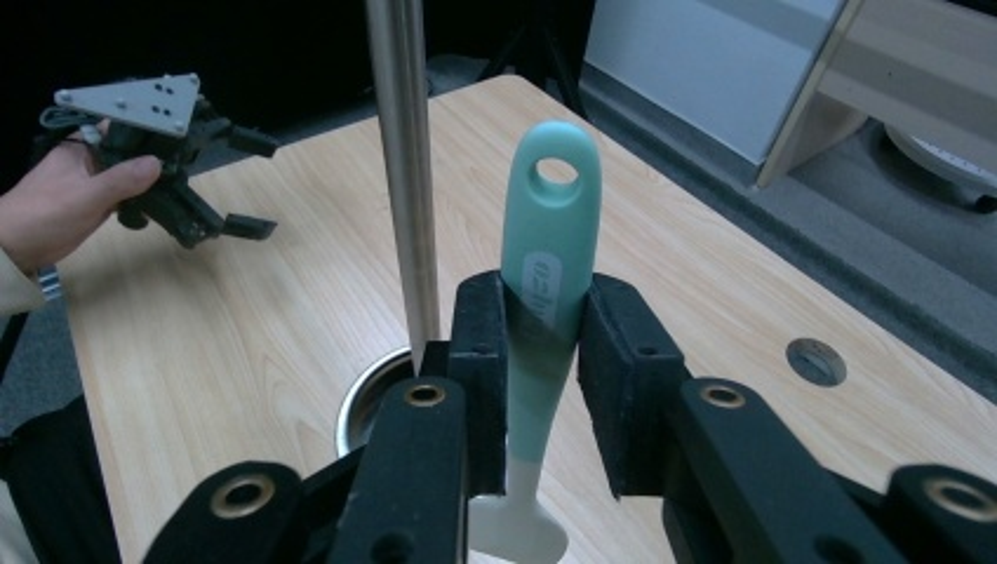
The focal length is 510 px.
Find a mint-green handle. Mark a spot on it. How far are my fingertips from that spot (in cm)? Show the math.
Where the fingertips would meet: at (537, 320), depth ≈ 11.2 cm
Mint-green handle: at (551, 207), depth ≈ 8.9 cm
Ahead = object depth - fingertip depth = 8.9 - 11.2 = -2.3 cm
Right of the fingertips ≈ 0.1 cm
Down from the fingertips ≈ -2.1 cm
Straight-line distance = sqrt(ahead^2 + right^2 + down^2) = sqrt((-2.3)^2 + 0.1^2 + (-2.1)^2) = 3.1 cm
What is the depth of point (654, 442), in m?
0.08
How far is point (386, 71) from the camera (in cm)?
17.2
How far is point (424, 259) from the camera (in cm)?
24.3
